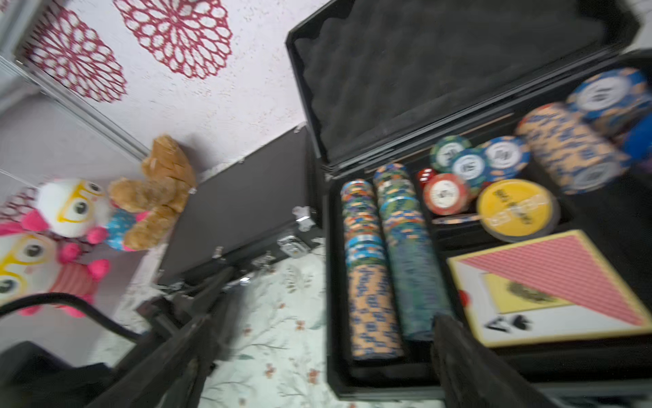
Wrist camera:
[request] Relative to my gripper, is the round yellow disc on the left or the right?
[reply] Right.
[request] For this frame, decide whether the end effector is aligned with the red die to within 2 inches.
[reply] No.
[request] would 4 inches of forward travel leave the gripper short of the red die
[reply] Yes.
